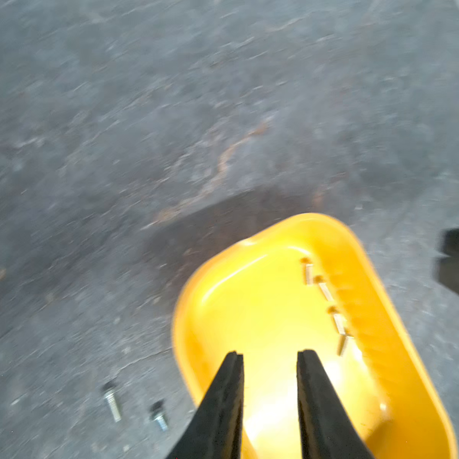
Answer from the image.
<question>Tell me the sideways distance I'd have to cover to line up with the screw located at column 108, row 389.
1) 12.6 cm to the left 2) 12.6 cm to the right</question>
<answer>1) 12.6 cm to the left</answer>
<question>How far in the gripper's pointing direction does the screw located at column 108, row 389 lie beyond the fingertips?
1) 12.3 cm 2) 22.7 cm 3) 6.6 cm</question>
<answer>3) 6.6 cm</answer>
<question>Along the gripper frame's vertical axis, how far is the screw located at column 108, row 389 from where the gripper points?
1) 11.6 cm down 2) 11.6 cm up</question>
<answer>1) 11.6 cm down</answer>
